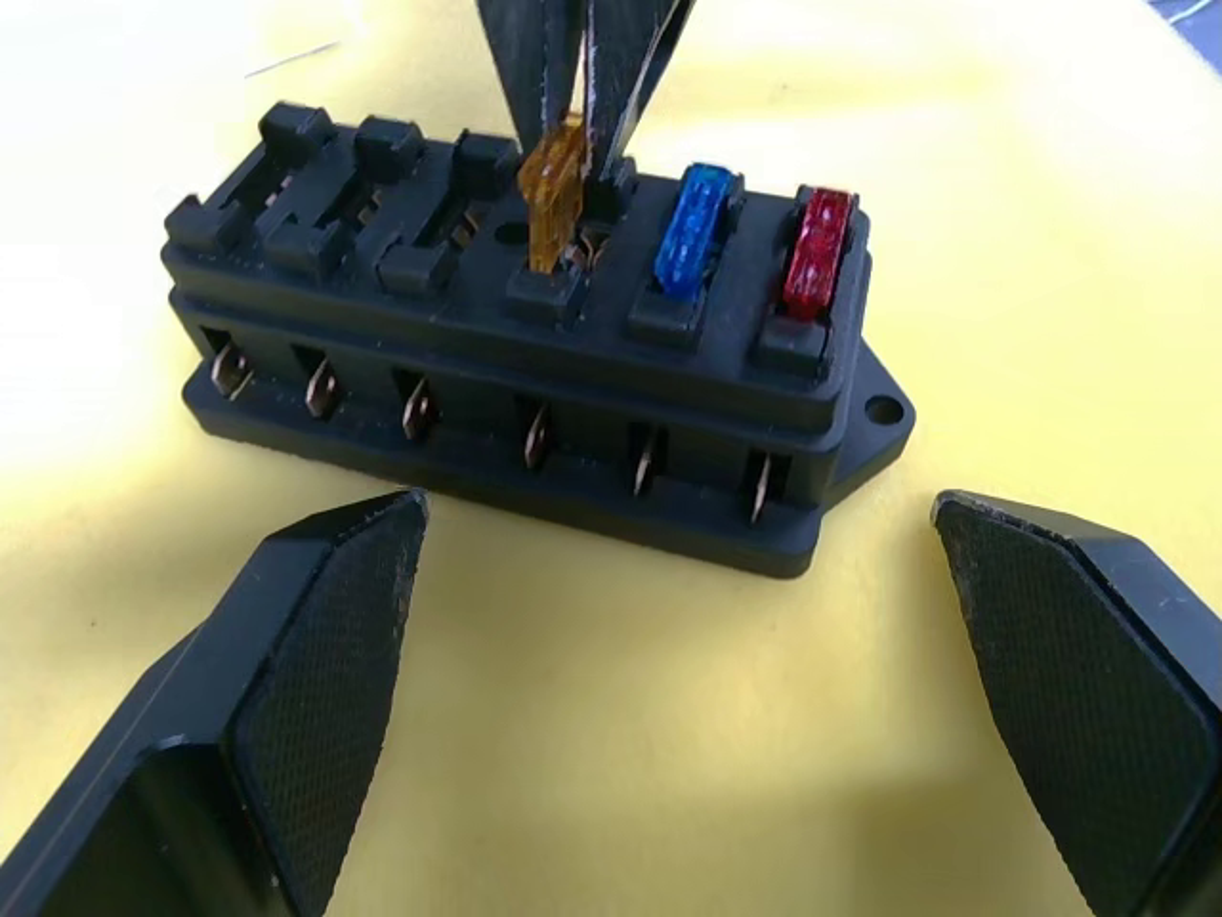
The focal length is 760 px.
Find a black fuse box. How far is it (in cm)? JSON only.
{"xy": [358, 300], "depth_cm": 9.4}
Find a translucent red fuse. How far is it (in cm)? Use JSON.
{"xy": [825, 220], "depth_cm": 9.0}
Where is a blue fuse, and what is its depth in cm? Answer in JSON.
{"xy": [684, 249], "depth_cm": 8.9}
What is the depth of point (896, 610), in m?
0.100
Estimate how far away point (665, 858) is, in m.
0.084
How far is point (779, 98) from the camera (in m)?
0.166
